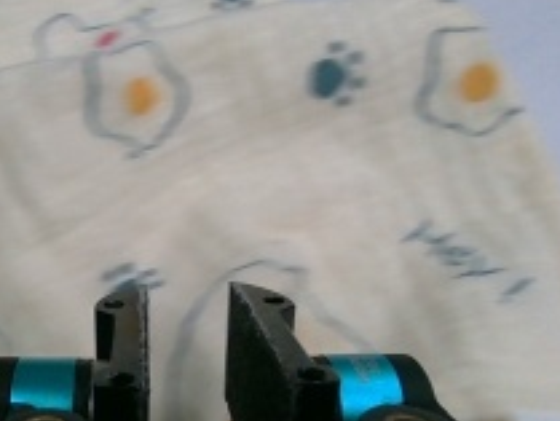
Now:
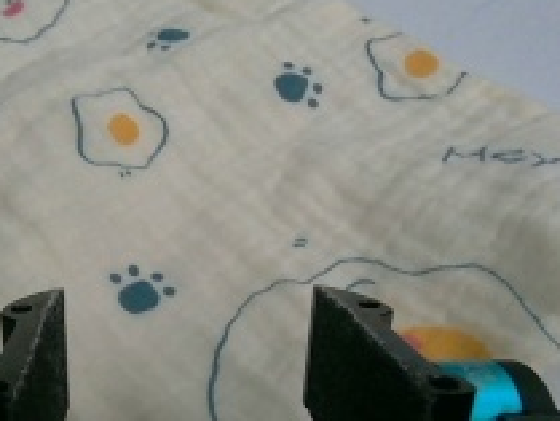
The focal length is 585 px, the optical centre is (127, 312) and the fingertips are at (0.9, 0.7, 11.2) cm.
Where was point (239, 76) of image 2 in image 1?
[279, 50]
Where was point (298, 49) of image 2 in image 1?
[358, 24]
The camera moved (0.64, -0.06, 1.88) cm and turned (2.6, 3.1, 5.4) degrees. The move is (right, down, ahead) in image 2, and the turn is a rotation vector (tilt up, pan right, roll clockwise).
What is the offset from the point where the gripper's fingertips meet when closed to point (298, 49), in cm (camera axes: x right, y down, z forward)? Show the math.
In image 1: (358, 24)
Lens distortion: small
Corrected for the turn = (358, 24) rotated by (-2.6, -3.1, -5.4) degrees = (292, 43)
Parallax in x = 292 − 298 = -6 px, too small to triangulate
Estimated depth ≈ 18.8 cm
Right of the camera = (x − centre x) × depth / focal length = (298 − 127) × 18.8 / 585 = 5.5 cm
Down from the camera = (y − centre y) × depth / focal length = (49 − 312) × 18.8 / 585 = -8.5 cm
From the fingertips = (right, down, depth) − fingertips = (5.5, -8.5, 18.8) − (0.9, 0.7, 11.2) = (4.6, -9.2, 7.6) cm
Between the fingers? no
